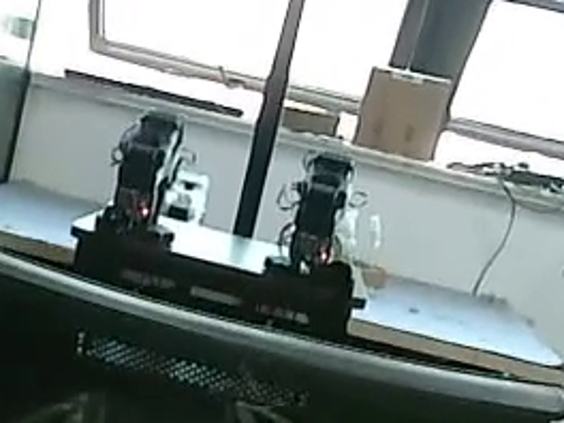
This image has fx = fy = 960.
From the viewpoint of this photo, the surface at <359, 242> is 7 feet away.
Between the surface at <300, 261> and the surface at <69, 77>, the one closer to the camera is the surface at <300, 261>.
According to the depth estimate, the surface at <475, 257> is 7 feet from the camera.
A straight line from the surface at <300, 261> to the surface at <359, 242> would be 3 feet long.
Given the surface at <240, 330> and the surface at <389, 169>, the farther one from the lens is the surface at <389, 169>.
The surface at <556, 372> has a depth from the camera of 5 feet.
